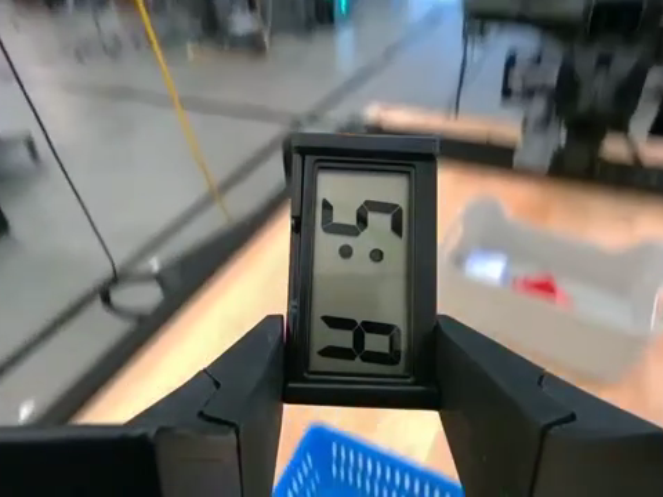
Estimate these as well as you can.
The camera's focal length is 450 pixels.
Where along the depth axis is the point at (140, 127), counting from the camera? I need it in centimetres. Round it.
The depth is 304 centimetres.
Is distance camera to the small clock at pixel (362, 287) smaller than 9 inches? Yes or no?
yes
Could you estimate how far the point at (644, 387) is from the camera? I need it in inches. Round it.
I'd estimate 17 inches.
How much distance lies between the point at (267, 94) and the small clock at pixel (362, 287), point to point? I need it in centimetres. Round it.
They're about 347 centimetres apart.
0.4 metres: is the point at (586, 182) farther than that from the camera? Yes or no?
yes
